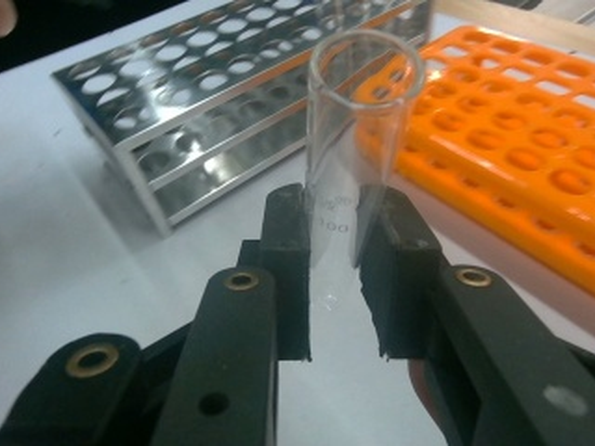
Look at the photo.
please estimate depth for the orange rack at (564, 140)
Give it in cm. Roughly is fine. Around 20 cm.
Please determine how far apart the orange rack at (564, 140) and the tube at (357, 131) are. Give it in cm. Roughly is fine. About 19 cm apart.
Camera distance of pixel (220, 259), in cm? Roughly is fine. About 24 cm from the camera.
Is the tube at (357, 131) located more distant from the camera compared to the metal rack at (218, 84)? No
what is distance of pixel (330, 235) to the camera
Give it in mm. 89 mm or so.
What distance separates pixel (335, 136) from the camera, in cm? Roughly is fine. That's 7 cm.
